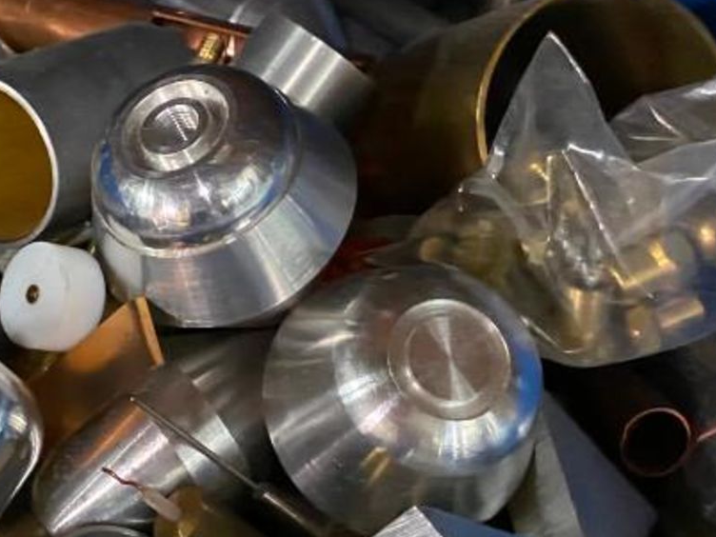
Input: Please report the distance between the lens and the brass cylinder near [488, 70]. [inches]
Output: About 25.8 in
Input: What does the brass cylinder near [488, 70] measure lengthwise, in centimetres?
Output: About 11.7 cm
